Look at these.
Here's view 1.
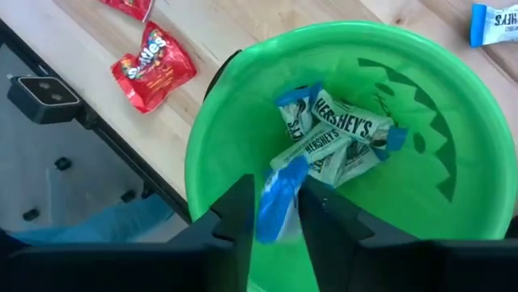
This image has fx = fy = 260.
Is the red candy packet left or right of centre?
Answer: left
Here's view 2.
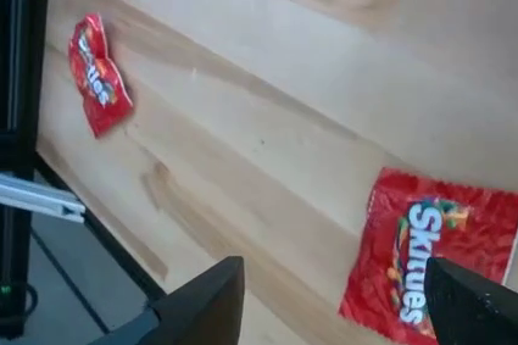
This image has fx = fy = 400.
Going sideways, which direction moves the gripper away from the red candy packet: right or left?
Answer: right
